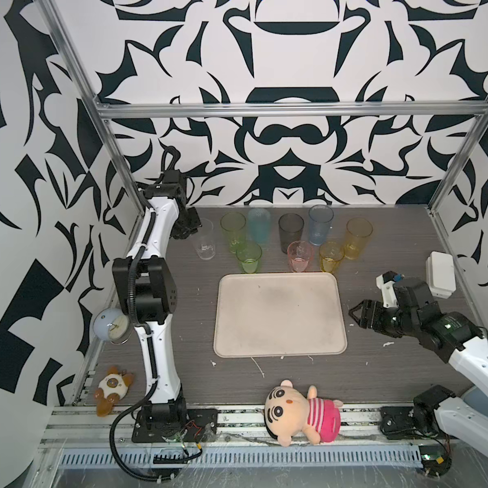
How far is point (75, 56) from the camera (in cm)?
84.0
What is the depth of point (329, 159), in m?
1.13
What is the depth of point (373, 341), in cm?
88.3
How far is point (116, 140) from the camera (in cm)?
104.8
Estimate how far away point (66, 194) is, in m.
0.84
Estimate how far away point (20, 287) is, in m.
0.68
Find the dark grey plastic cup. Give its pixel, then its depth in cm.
(290, 225), 101.5 cm
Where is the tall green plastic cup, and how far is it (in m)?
(234, 224), 1.001 m
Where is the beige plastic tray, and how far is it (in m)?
(278, 314), 0.941 m
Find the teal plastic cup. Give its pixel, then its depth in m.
(259, 219), 1.103 m
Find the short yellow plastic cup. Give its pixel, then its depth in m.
(331, 253), 1.046 m
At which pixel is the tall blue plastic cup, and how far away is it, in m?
(320, 216), 1.043 m
